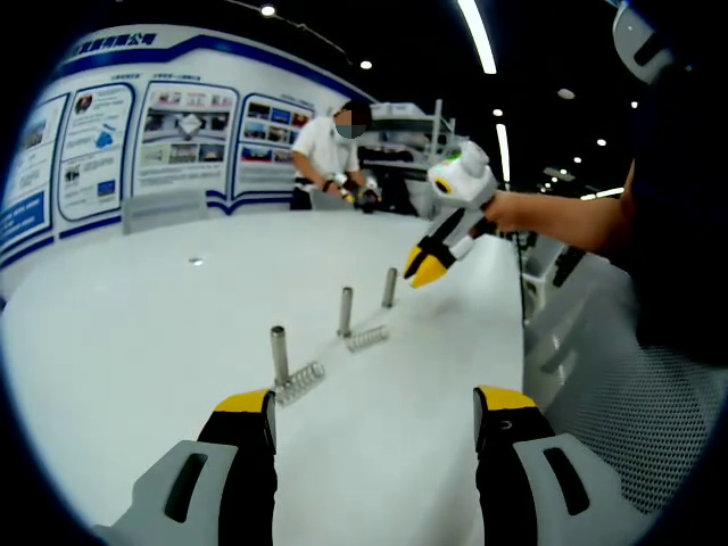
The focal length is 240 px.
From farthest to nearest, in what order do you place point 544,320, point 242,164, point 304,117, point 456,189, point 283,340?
1. point 304,117
2. point 242,164
3. point 544,320
4. point 456,189
5. point 283,340

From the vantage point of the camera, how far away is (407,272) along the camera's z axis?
33.2cm

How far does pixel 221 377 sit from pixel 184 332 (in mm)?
93

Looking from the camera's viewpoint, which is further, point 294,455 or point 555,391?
point 555,391

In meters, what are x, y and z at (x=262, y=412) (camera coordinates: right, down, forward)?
(-0.044, 0.053, 0.080)

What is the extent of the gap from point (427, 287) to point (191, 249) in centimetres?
56.7

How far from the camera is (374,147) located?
2295mm

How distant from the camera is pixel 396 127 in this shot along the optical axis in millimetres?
2384

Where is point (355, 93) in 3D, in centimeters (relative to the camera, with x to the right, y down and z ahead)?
(-20.1, -253.2, 256.3)

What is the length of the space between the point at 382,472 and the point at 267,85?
8.964 ft

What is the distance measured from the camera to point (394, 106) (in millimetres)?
2065

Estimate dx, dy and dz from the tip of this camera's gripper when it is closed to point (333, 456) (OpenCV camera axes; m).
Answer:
(-0.029, 0.063, 0.017)

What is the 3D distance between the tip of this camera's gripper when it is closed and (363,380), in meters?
0.101

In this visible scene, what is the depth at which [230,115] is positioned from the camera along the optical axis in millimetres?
1515

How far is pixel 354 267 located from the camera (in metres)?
0.502

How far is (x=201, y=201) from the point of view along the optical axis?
842mm

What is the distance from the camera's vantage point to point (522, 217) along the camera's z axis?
11.04 inches

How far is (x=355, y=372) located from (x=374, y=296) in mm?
181

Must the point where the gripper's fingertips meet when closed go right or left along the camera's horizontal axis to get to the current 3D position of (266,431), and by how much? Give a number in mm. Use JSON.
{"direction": "left", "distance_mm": 44}

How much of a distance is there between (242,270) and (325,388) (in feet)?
1.034

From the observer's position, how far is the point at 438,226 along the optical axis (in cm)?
32.8

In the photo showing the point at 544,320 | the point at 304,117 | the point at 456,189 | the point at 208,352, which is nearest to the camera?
the point at 208,352

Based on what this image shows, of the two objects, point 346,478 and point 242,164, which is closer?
point 346,478

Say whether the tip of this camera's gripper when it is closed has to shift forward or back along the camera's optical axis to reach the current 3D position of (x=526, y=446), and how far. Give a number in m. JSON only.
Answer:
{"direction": "back", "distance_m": 0.062}

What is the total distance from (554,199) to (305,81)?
2.841 m

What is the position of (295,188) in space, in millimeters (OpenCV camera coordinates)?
(-510, -623, 1500)

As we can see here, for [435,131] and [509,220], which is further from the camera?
[435,131]
